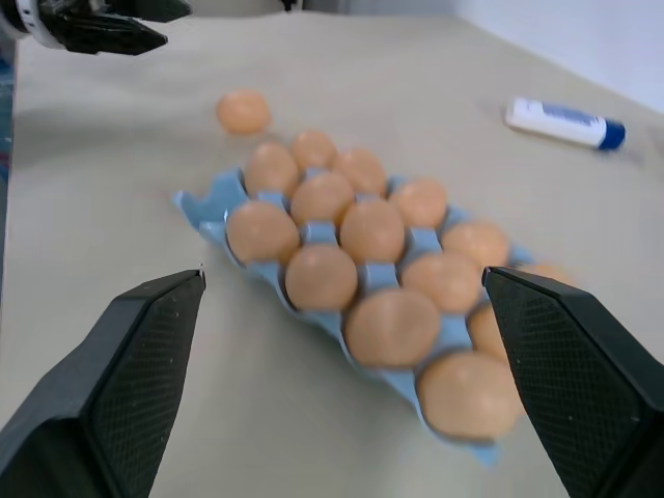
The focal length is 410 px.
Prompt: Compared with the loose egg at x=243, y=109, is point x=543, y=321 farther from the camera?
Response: no

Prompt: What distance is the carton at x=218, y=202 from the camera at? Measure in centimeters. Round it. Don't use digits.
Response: twenty-nine centimetres

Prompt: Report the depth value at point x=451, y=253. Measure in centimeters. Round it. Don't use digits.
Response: twenty-three centimetres

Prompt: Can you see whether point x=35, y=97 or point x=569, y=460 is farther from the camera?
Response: point x=35, y=97

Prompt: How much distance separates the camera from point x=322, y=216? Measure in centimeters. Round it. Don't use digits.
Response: twenty-six centimetres

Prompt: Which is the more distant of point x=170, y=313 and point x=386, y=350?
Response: point x=386, y=350

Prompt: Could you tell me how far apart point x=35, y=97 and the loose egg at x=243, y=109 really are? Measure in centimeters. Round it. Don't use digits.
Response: twenty-two centimetres

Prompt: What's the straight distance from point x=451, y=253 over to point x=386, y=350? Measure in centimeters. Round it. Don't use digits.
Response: seven centimetres

